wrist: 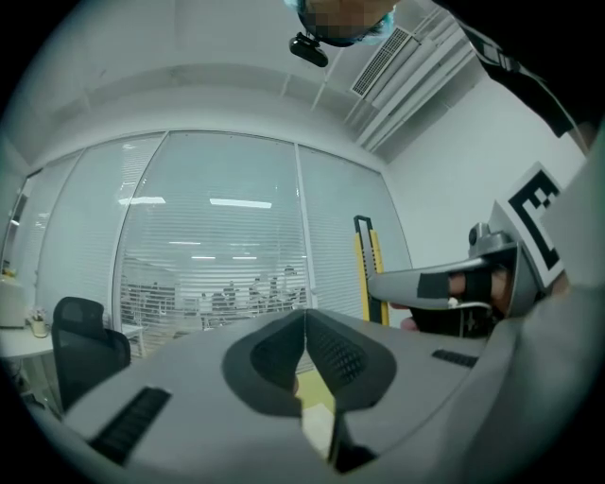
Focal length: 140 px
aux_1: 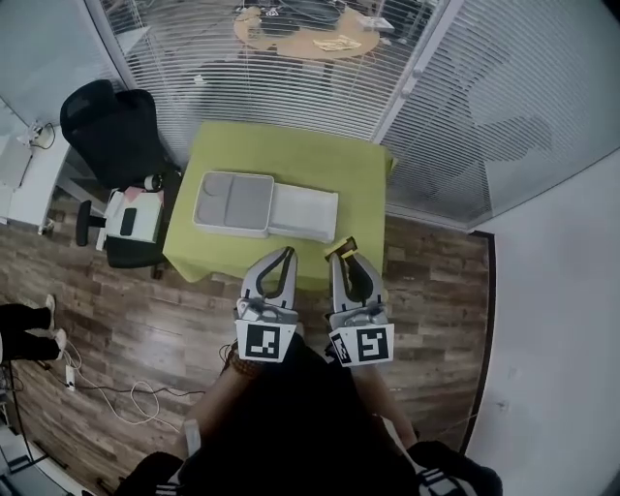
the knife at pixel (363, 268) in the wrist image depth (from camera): 6in
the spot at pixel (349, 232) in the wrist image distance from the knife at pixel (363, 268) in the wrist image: 35in
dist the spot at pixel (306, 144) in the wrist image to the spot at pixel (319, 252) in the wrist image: 41in
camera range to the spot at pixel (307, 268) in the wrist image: 31in
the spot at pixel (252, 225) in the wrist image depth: 30in
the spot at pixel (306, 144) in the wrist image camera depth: 47in
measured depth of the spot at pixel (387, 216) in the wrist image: 50in
